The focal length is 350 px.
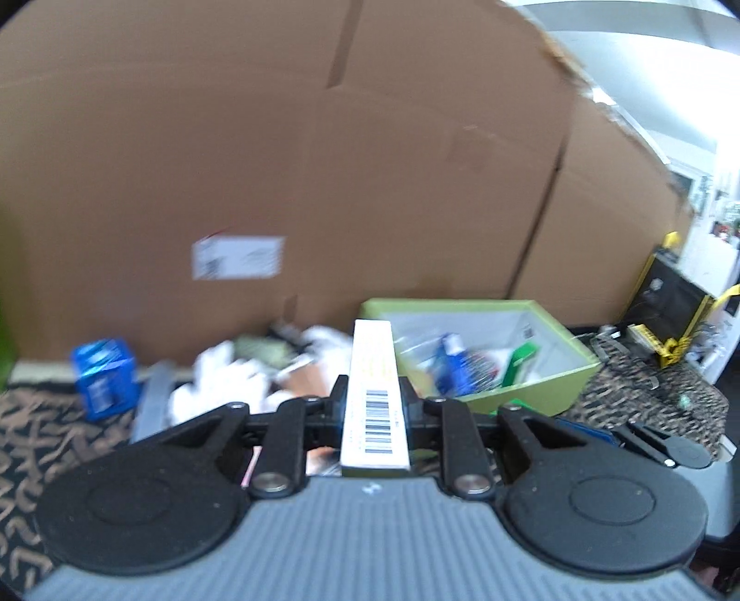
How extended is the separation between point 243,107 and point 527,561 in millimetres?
319

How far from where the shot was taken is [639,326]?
691 millimetres

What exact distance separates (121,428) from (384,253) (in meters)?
0.334

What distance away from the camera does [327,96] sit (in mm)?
266

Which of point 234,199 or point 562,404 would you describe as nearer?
point 234,199

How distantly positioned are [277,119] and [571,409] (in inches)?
20.69

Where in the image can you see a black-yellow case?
(670, 300)

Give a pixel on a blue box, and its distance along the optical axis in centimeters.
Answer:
(105, 374), 23.7 centimeters

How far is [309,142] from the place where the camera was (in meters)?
0.283

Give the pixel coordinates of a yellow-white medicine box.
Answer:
(373, 393)

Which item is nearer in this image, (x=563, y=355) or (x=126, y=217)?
(x=126, y=217)

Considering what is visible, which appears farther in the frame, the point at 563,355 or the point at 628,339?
the point at 628,339

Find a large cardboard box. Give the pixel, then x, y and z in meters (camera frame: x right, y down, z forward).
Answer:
(324,162), at (-0.043, -0.129, 0.300)

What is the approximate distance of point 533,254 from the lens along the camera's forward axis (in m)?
0.491

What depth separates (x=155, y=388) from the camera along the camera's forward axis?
29.7cm

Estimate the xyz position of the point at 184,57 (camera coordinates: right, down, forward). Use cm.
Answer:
(-15.3, -20.0, 19.7)

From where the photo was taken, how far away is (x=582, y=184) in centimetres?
45.7

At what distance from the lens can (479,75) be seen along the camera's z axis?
0.995 feet

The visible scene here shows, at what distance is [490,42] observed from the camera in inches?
11.17

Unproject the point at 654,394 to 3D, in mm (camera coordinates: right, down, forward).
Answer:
(589, 195, 517)

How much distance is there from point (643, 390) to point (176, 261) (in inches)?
31.96
